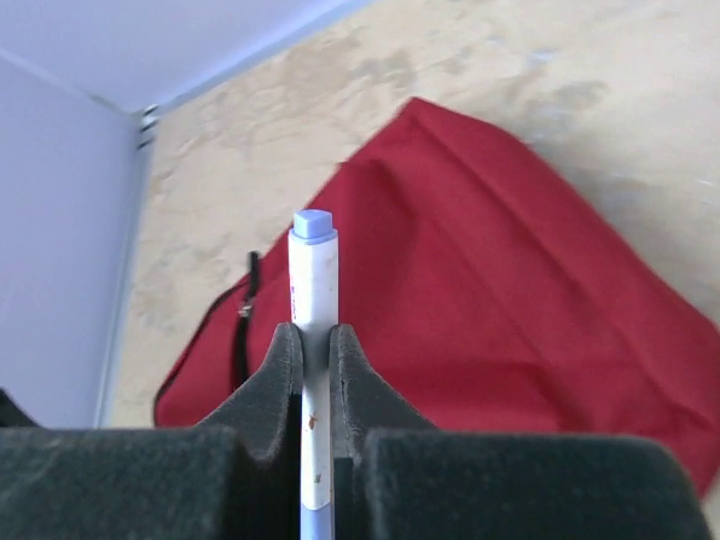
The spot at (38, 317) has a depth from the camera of 27.1 inches.
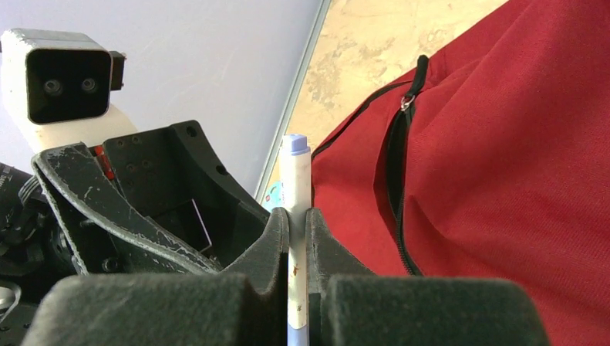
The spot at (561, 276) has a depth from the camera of 7.2 inches.
